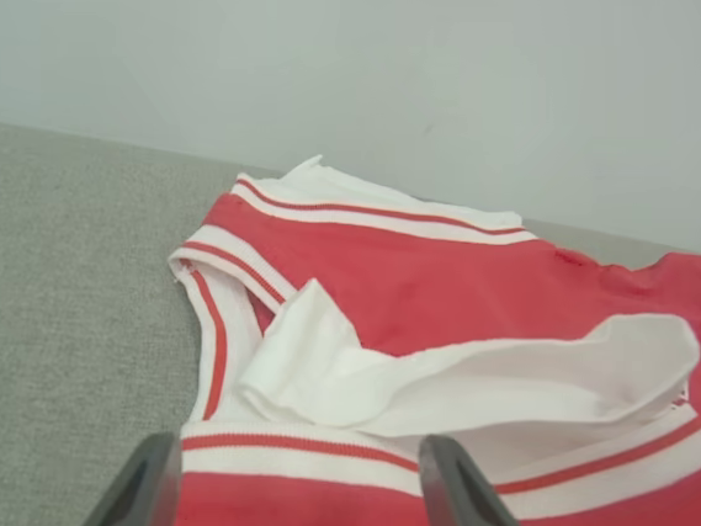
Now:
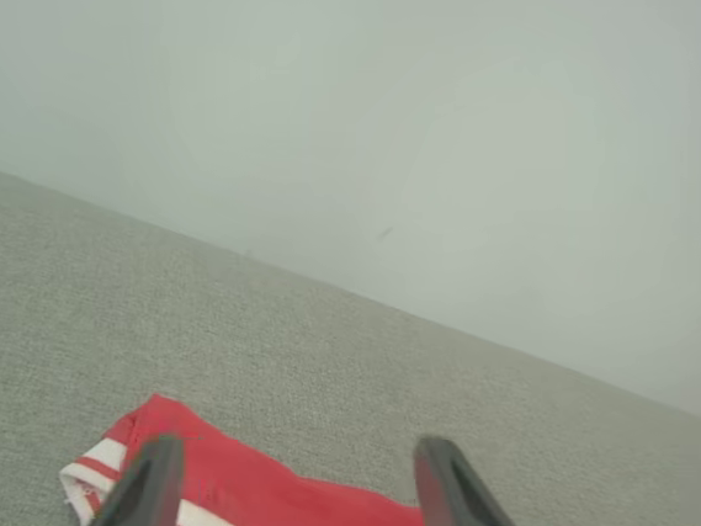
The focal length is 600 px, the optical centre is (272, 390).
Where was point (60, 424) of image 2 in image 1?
[98, 382]
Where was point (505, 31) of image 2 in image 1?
out of view
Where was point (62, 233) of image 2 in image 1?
[72, 170]
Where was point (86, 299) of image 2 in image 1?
[109, 237]
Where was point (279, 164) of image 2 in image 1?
[302, 64]
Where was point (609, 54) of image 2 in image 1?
out of view
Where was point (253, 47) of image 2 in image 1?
out of view
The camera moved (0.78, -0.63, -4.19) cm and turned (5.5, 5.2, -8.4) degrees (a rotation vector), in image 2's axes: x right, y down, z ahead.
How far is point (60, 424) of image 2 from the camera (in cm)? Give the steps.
Same point in image 1: (98, 382)
Lens distortion: small
Without the rotation = (98, 382) rotated by (-5.5, -5.2, 8.4) degrees = (36, 410)
Disparity in x = 36 - 60 = -24 px
Pixels from centre = 36 - 272 = -236 px
Depth = (focal length * move right - pixels from centre * move ahead) / disparity = (600 * 0.78 - (-236) * (-4.19)) / (-24) = (468 - 988.84) / (-24) = -520.84 / (-24) = 21.7 cm
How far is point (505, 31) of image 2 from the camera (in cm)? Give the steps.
Same point in image 1: out of view, so can't triangulate
Depth ~ 48.9 cm
